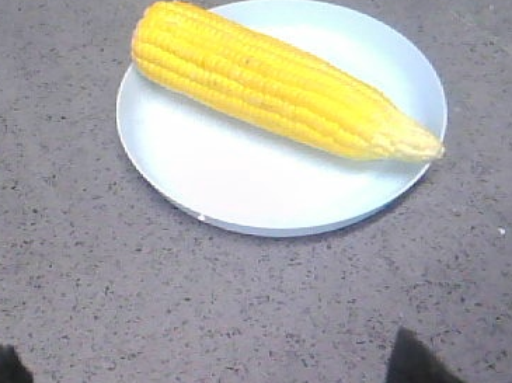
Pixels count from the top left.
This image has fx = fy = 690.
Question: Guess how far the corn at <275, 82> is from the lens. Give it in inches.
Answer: approx. 14.0 inches

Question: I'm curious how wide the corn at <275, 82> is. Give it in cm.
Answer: approx. 4.5 centimetres

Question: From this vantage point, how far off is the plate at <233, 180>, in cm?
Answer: approx. 37.2 centimetres

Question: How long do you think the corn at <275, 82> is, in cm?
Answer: approx. 17.9 centimetres

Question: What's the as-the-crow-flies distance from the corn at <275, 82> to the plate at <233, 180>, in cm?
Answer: approx. 5.6 centimetres

